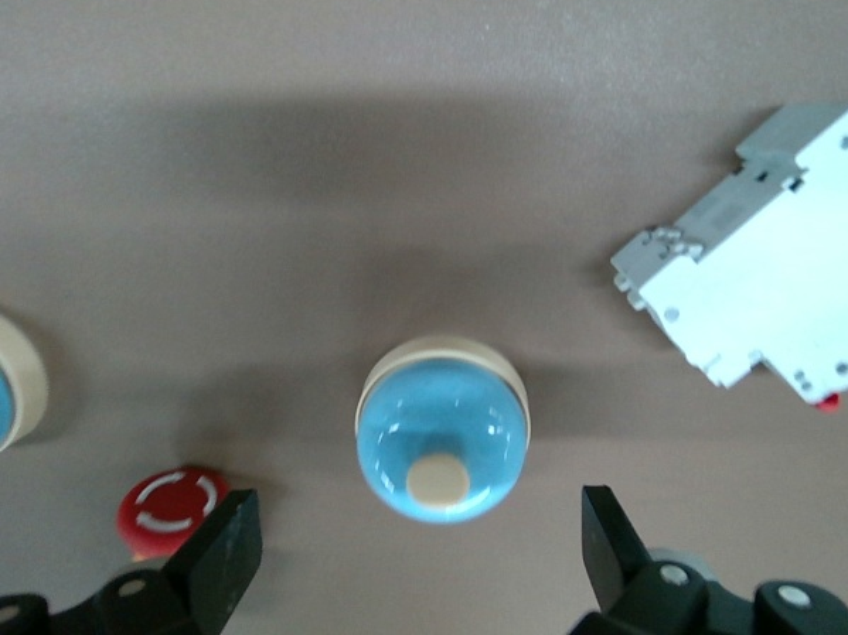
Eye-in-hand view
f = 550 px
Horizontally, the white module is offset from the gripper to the right.
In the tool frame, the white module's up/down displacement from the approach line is 6.7 cm up.
